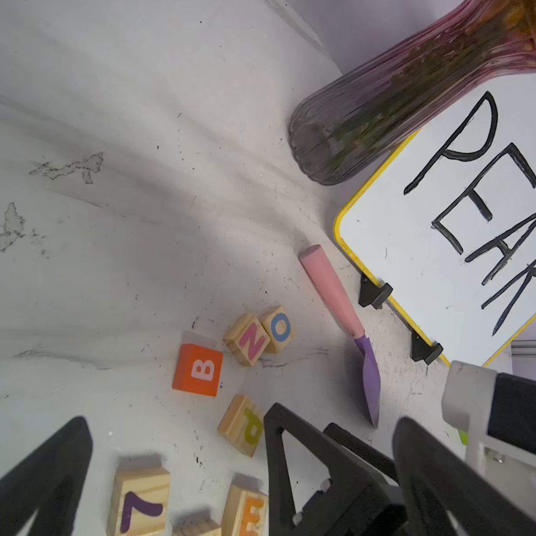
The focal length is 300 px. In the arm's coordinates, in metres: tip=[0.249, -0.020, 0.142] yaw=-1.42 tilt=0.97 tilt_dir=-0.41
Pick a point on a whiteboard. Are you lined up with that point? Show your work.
Whiteboard: pixel (433, 240)
Spot straight below the gripper: (122, 400)
Gap right in the picture: about 0.329 m
Gap up in the picture: about 0.155 m
Picture right, in the arm's axes = (cos(yaw), sin(yaw)) = (cos(-1.42), sin(-1.42)) = (0.150, -0.989)
Picture up, in the arm's axes = (-sin(yaw), cos(yaw)) = (0.989, 0.150)
Move = gap right * picture right + gap up * picture up = 0.329 * (0.150, -0.989) + 0.155 * (0.989, 0.150) = (0.203, -0.302) m
Goal = tip + move = (0.249, -0.020) + (0.203, -0.302) = (0.452, -0.322) m
Distance to move = sqrt(0.203^2 + (-0.302)^2) = 0.364 m
Lined up (within 0.02 m)? 0.364 >= 0.02, so no
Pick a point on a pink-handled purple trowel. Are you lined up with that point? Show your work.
Pink-handled purple trowel: pixel (313, 259)
Spot straight below the gripper: (122, 400)
Gap right in the picture: about 0.171 m
Gap up in the picture: about 0.117 m
Picture right, in the arm's axes = (cos(yaw), sin(yaw)) = (cos(-1.42), sin(-1.42)) = (0.150, -0.989)
Picture up, in the arm's axes = (-sin(yaw), cos(yaw)) = (0.989, 0.150)
Move = gap right * picture right + gap up * picture up = 0.171 * (0.150, -0.989) + 0.117 * (0.989, 0.150) = (0.141, -0.152) m
Goal = tip + move = (0.249, -0.020) + (0.141, -0.152) = (0.390, -0.172) m
Distance to move = sqrt(0.141^2 + (-0.152)^2) = 0.207 m
Lined up (within 0.02 m)? 0.207 >= 0.02, so no
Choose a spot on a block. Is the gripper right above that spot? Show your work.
Block: pixel (141, 488)
Spot straight below the gripper: (122, 400)
Gap right in the picture: about 0.012 m
Gap up in the picture: about -0.044 m
Picture right, in the arm's axes = (cos(yaw), sin(yaw)) = (cos(-1.42), sin(-1.42)) = (0.150, -0.989)
Picture up, in the arm's axes = (-sin(yaw), cos(yaw)) = (0.989, 0.150)
Move = gap right * picture right + gap up * picture up = 0.012 * (0.150, -0.989) + (-0.044) * (0.989, 0.150) = (-0.042, -0.018) m
Goal = tip + move = (0.249, -0.020) + (-0.042, -0.018) = (0.207, -0.038) m
Distance to move = sqrt((-0.042)^2 + (-0.018)^2) = 0.046 m
Lined up (within 0.02 m)? 0.046 >= 0.02, so no
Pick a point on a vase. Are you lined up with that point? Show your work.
Vase: pixel (495, 38)
Spot straight below the gripper: (122, 400)
Gap right in the picture: about 0.186 m
Gap up in the picture: about 0.237 m
Picture right, in the arm's axes = (cos(yaw), sin(yaw)) = (cos(-1.42), sin(-1.42)) = (0.150, -0.989)
Picture up, in the arm's axes = (-sin(yaw), cos(yaw)) = (0.989, 0.150)
Move = gap right * picture right + gap up * picture up = 0.186 * (0.150, -0.989) + 0.237 * (0.989, 0.150) = (0.262, -0.148) m
Goal = tip + move = (0.249, -0.020) + (0.262, -0.148) = (0.511, -0.168) m
Distance to move = sqrt(0.262^2 + (-0.148)^2) = 0.301 m
Lined up (within 0.02 m)? 0.301 >= 0.02, so no
